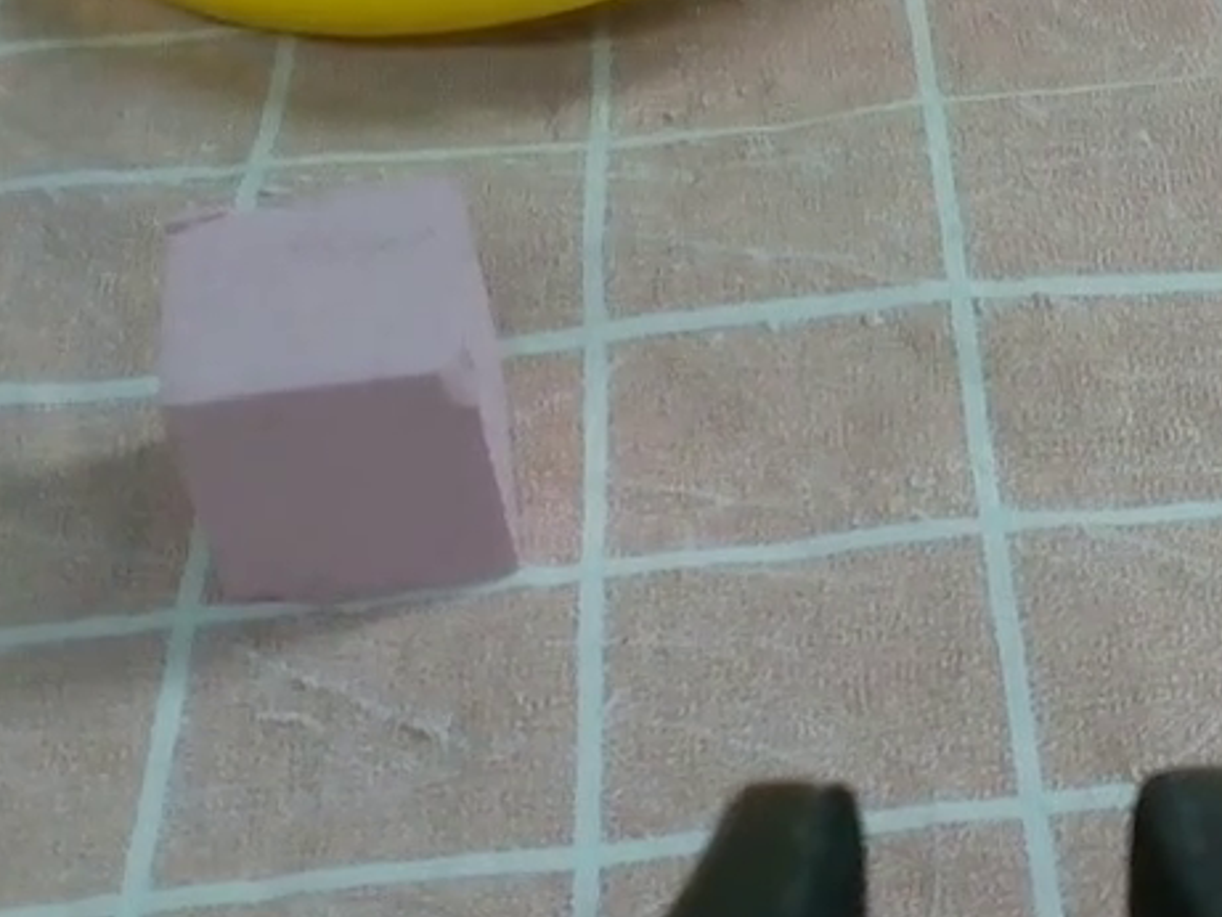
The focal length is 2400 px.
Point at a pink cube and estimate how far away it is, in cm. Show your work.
Position in the image: (337, 367)
Edge pixels: (308, 200), (361, 596)
Size in pixels = √((361 − 308)² + (596 − 200)²) = 400 px
Physical size ≈ 4.7 cm
Depth = focal length × physical size ÷ size in pixels = 2400 × 4.7 ÷ 400 = 28.2 cm
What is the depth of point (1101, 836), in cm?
25.2
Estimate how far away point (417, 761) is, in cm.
26.6
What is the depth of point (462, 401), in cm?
26.4
